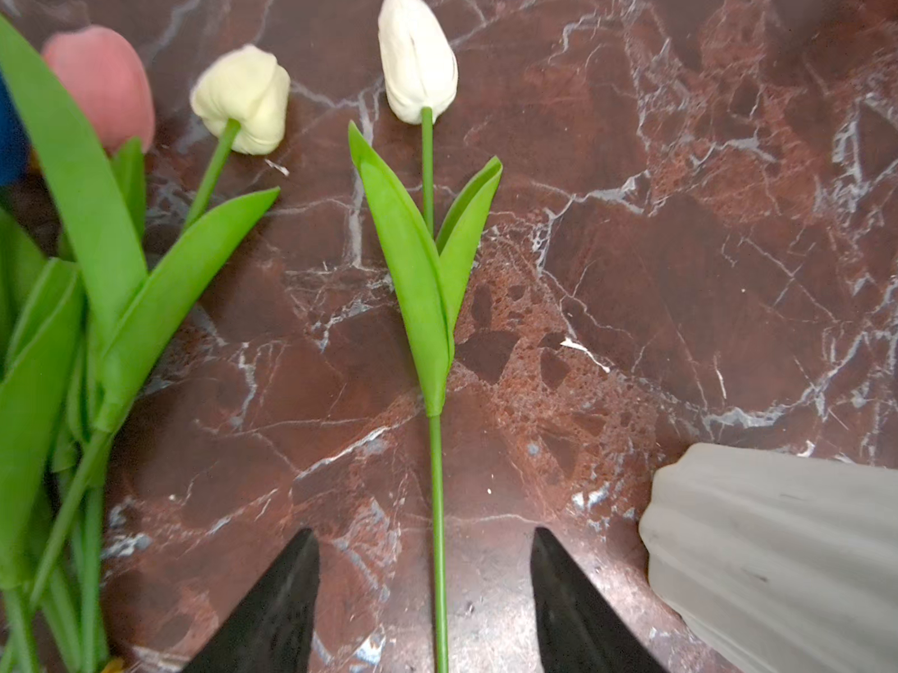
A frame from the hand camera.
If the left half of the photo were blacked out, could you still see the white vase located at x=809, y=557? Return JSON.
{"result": "yes"}
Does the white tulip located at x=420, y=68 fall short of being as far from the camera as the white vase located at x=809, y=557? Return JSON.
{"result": "no"}
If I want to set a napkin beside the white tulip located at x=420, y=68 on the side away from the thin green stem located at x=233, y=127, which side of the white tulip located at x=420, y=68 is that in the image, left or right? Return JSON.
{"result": "right"}
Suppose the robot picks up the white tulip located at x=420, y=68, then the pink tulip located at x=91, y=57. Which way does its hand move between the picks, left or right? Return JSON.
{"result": "left"}
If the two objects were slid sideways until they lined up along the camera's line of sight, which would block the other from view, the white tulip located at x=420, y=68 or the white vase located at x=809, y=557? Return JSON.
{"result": "the white vase"}
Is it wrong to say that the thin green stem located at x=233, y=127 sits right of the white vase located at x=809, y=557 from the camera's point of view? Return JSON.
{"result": "yes"}
